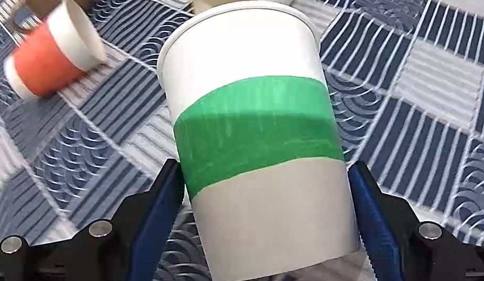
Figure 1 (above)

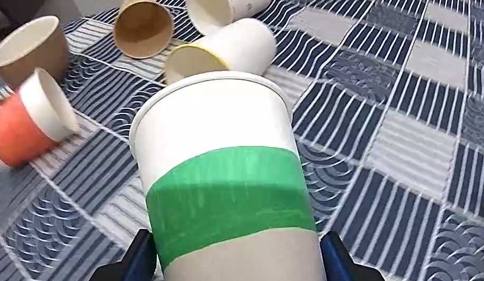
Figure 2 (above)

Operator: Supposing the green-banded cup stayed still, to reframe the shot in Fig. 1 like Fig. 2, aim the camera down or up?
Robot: Up
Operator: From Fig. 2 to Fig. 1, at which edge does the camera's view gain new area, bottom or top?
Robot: Bottom
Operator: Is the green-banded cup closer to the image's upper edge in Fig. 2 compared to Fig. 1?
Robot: No
